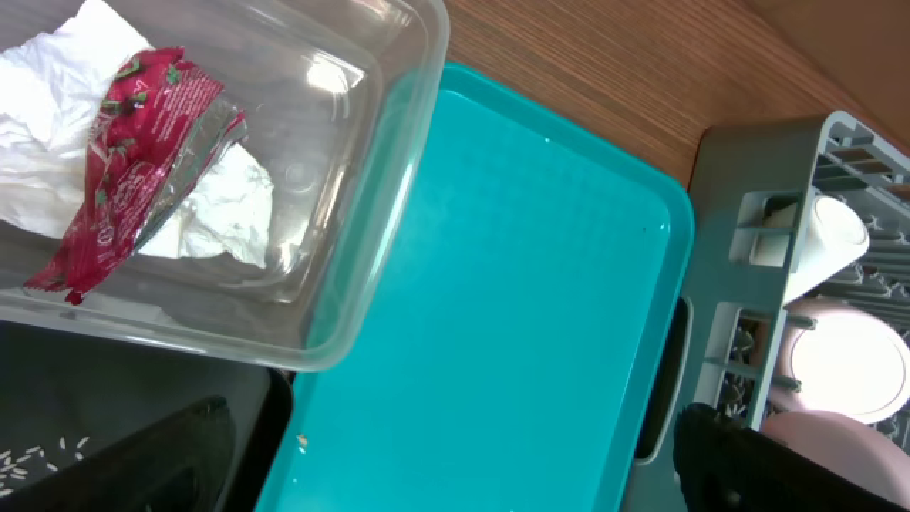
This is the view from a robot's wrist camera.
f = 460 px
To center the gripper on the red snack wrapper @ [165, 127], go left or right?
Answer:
left
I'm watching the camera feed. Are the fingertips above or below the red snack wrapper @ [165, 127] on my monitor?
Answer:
Below.
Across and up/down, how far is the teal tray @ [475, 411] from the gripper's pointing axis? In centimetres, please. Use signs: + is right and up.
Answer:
[1.4, -19.2]
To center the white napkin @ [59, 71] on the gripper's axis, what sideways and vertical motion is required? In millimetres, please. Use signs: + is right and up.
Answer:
[-188, 56]
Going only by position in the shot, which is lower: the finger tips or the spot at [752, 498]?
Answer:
The spot at [752, 498].
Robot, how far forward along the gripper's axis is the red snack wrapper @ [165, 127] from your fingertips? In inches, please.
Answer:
5.7
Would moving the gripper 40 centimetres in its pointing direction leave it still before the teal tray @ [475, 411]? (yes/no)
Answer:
No.
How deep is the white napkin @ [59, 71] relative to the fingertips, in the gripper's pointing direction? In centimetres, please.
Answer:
16.2
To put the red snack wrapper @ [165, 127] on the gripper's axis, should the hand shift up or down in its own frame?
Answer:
up
